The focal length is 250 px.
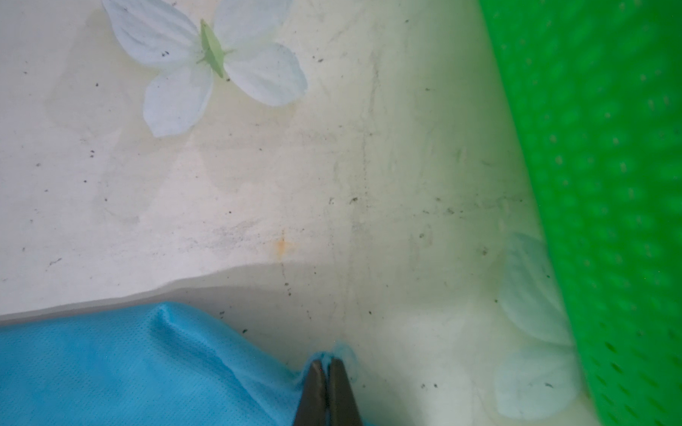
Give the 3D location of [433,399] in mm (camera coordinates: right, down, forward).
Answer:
(45, 86, 122)

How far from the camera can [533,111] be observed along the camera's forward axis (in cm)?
10.5

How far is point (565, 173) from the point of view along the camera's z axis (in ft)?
0.312

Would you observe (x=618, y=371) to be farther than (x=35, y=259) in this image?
No

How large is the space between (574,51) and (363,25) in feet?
0.304

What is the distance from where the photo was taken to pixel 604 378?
0.101 meters

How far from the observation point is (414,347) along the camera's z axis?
4.88 inches

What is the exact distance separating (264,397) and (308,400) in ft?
0.194

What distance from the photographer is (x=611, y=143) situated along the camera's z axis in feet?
0.245

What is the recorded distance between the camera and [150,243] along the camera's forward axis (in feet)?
0.418

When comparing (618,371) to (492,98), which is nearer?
(618,371)

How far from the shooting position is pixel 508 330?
0.125 metres

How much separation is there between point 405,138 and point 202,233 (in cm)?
11.3

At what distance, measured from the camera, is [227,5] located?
0.138m

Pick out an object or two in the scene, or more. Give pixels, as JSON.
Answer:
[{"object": "green mesh basket", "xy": [619, 185]}]

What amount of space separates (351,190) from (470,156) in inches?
2.41

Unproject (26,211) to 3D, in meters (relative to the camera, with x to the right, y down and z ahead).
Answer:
(-0.171, -0.001, 0.129)
